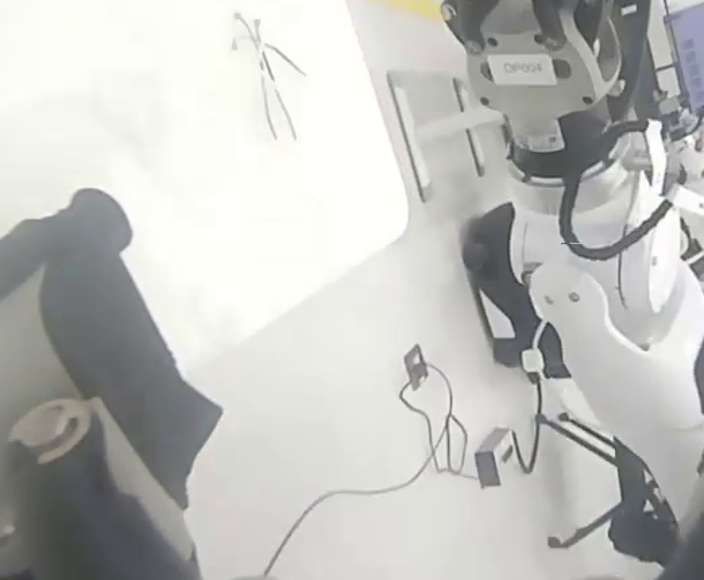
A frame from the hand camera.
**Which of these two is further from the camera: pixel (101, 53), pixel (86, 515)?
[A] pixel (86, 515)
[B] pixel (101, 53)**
[B]

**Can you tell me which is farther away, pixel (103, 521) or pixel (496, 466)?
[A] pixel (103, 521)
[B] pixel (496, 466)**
[B]

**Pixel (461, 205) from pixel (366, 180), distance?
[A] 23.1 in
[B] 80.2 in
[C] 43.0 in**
[B]

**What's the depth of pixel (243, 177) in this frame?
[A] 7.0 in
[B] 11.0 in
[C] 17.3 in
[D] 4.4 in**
[C]

